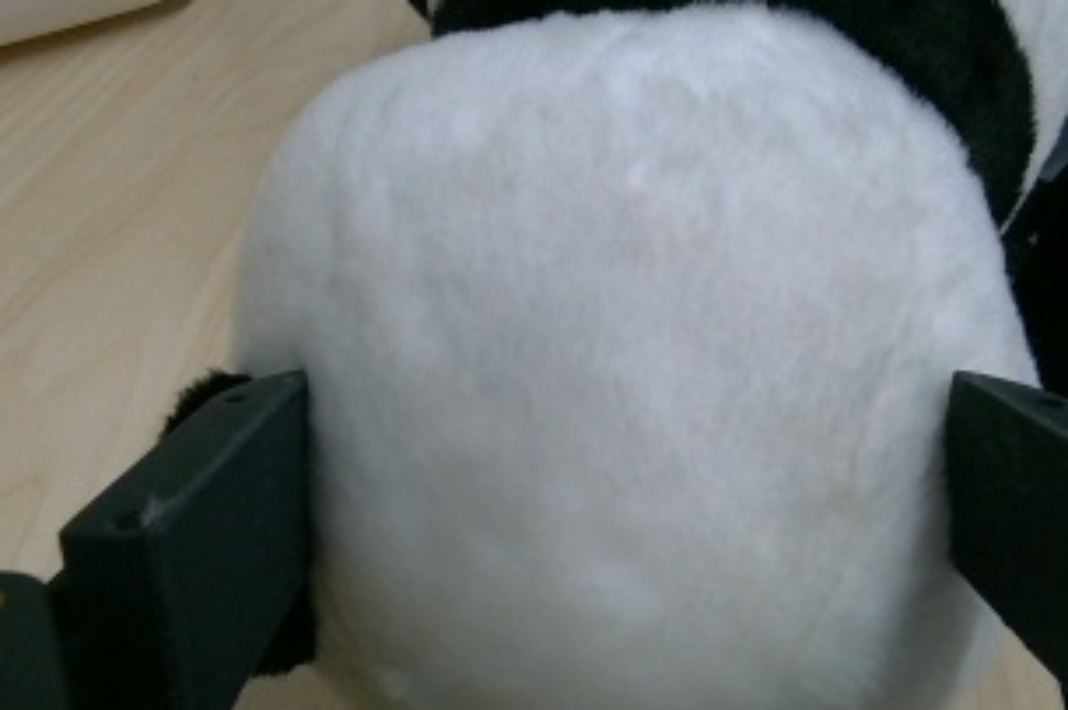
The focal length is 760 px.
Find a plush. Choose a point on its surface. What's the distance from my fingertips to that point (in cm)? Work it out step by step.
Where the fingertips would meet: at (629, 404), depth ≈ 11.2 cm
Plush: at (625, 285), depth ≈ 7.7 cm
Forward = object depth - fingertip depth = 7.7 - 11.2 = -3.5 cm
Right of the fingertips ≈ -0.4 cm
Down from the fingertips ≈ -1.4 cm
Straight-line distance = sqrt(forward^2 + right^2 + down^2) = sqrt((-3.5)^2 + (-0.4)^2 + (-1.4)^2) = 3.8 cm
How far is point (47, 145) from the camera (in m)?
0.223
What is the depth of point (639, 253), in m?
0.077
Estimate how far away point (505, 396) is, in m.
0.078
